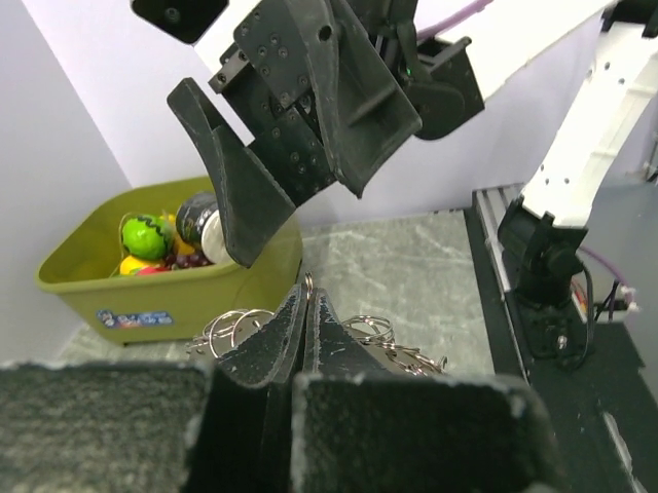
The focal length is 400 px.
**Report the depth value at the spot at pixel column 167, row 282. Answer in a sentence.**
I'd estimate 0.52 metres.

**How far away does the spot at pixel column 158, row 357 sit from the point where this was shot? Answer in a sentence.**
The depth is 0.64 metres.

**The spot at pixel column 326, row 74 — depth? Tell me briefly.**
Roughly 0.18 metres from the viewpoint.

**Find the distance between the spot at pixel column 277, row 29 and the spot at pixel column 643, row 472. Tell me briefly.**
Around 0.48 metres.

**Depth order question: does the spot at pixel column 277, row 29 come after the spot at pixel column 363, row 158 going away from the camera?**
yes

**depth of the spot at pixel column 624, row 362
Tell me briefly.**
Close to 0.45 metres.

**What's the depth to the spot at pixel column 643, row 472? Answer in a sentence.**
It's roughly 0.37 metres from the lens.

